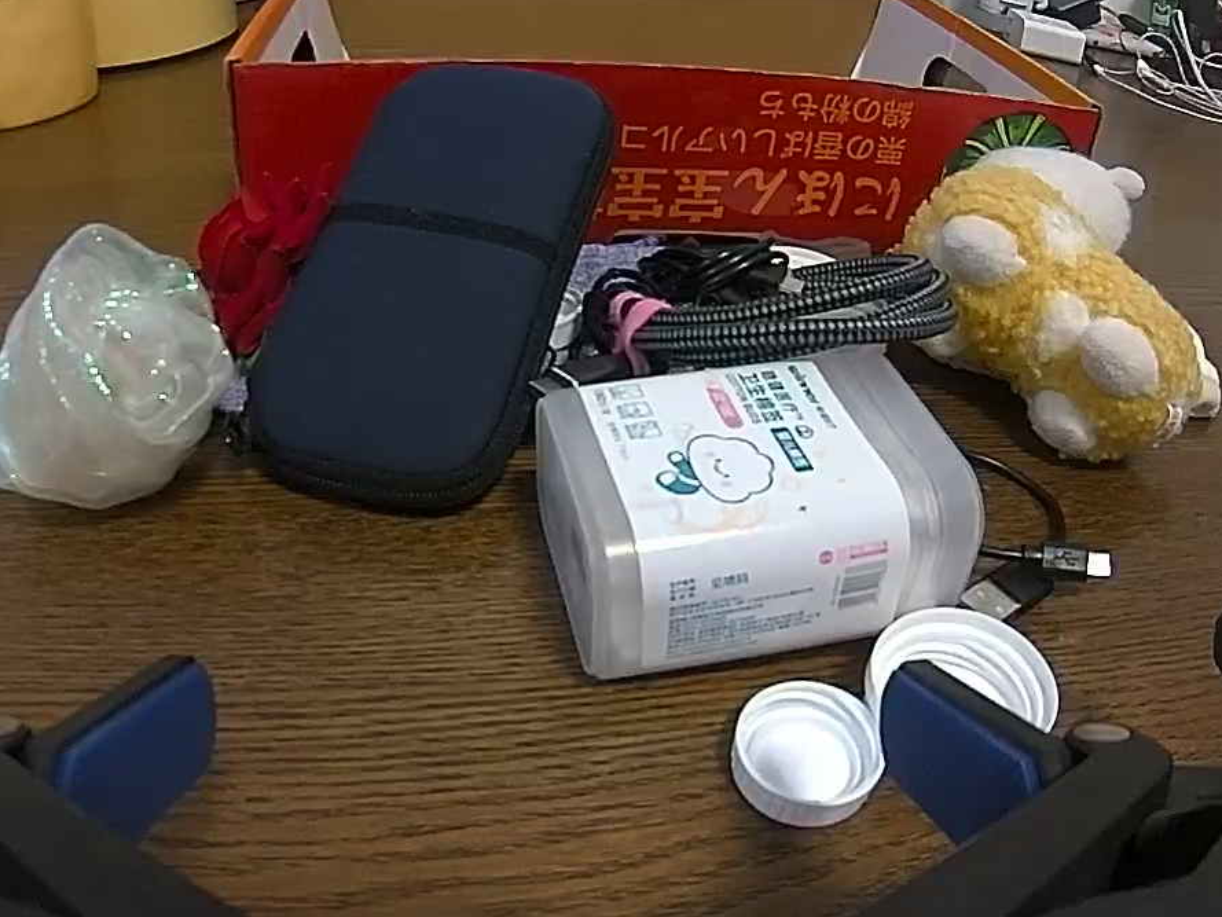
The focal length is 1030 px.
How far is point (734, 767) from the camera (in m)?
0.182
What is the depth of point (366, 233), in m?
0.263
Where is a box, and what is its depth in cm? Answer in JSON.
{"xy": [804, 106], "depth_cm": 33.4}
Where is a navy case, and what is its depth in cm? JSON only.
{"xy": [399, 360], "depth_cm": 24.6}
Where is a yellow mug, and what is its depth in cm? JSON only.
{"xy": [2, 51], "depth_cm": 44.8}
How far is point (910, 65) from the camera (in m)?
0.495
